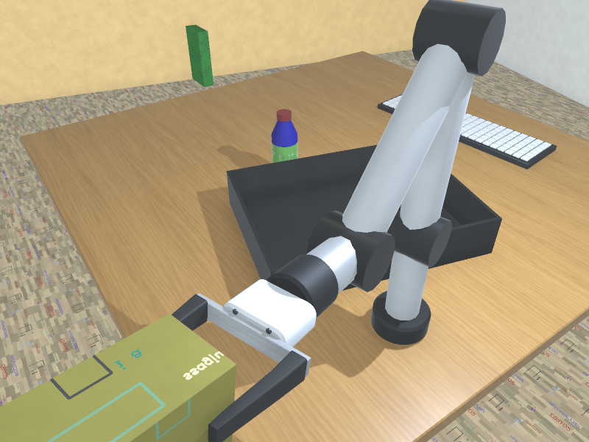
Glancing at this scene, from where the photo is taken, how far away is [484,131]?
3.917 feet

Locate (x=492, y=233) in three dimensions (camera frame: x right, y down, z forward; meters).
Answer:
(0.335, 0.022, 0.831)

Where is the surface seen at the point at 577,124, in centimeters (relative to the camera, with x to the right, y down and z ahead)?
(158.1, -53.7, 274.6)

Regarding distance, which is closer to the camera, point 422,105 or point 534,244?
point 422,105

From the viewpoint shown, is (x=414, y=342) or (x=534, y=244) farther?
(x=534, y=244)

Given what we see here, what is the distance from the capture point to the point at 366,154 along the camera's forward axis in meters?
1.02

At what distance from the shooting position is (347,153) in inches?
39.50

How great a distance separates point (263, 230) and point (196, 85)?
2.57 m

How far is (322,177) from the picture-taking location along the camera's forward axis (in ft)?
3.34

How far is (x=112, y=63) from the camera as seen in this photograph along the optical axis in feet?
10.16

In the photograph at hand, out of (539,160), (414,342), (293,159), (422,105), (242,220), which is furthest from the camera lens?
(539,160)

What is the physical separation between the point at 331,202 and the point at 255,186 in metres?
0.16

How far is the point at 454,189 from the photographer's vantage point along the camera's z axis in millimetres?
919

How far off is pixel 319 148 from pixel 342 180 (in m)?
0.16

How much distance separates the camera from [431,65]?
0.48 meters

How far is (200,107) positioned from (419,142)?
0.98 meters

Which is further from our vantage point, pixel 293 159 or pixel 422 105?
pixel 293 159

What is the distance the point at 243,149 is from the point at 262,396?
2.923 ft

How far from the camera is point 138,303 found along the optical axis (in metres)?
0.77

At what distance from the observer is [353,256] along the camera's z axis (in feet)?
1.56

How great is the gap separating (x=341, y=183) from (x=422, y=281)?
42.0cm

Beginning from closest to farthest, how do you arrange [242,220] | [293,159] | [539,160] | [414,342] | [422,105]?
[422,105], [414,342], [242,220], [293,159], [539,160]

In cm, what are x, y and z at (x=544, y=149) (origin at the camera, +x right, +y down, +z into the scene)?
(57.1, -16.4, 112.3)
